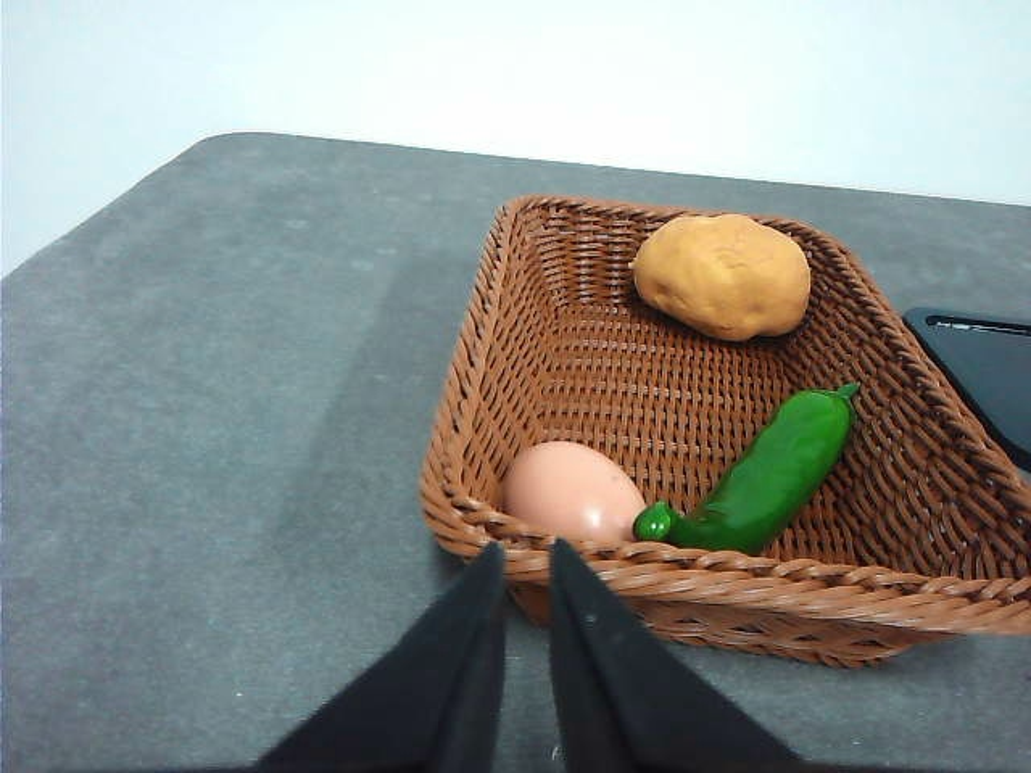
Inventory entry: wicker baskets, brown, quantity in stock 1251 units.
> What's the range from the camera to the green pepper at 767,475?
0.274 m.
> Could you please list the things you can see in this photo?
A brown wicker basket holding a pinkish egg, a green pepper and a lumpy orange-yellow item, with a dark flat object to the right and dark gripper fingers in front, all on a grey surface.
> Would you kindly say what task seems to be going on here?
Picking or placing play food in a basket
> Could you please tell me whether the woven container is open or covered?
Open, with no cover
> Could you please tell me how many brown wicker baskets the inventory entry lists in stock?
The entry lists 1251 units in stock.
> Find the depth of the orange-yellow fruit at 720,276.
0.374 m.
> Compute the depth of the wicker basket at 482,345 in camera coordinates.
0.289 m.
